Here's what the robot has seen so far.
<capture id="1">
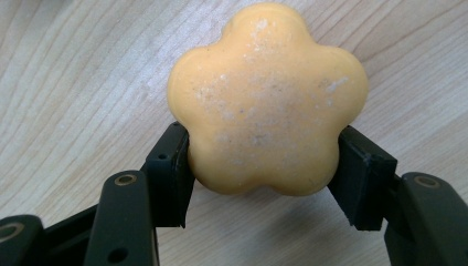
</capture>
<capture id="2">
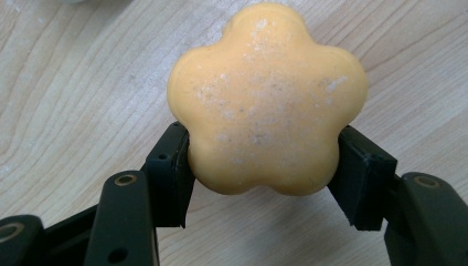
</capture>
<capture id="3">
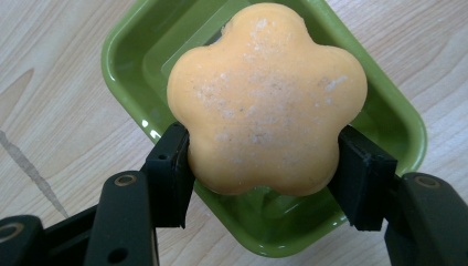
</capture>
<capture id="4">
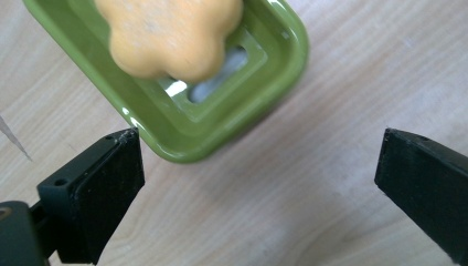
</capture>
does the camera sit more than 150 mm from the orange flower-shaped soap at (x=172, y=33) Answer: no
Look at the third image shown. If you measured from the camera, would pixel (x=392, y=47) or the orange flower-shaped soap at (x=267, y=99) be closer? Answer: the orange flower-shaped soap at (x=267, y=99)
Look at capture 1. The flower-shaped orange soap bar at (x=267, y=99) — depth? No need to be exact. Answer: roughly 68 mm
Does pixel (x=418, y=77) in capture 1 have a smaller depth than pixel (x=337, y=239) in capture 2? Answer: yes
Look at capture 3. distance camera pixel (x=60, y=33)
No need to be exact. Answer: roughly 146 mm
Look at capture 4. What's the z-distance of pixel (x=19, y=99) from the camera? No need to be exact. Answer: roughly 170 mm
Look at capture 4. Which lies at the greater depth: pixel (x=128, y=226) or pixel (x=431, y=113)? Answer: pixel (x=128, y=226)
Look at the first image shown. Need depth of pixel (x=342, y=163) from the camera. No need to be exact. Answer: roughly 79 mm
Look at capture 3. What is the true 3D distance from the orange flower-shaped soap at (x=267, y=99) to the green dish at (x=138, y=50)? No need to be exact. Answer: roughly 73 mm
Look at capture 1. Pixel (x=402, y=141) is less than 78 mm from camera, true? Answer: no
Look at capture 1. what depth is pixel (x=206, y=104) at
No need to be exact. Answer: roughly 70 mm
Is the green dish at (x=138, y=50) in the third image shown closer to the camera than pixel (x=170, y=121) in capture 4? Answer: yes
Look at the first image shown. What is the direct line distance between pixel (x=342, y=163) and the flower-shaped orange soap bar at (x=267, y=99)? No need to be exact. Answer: roughly 34 mm
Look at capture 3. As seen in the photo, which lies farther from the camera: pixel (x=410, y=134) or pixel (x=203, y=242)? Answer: pixel (x=203, y=242)
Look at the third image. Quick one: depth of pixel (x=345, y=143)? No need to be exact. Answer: roughly 76 mm
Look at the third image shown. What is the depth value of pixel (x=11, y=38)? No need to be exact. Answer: roughly 153 mm
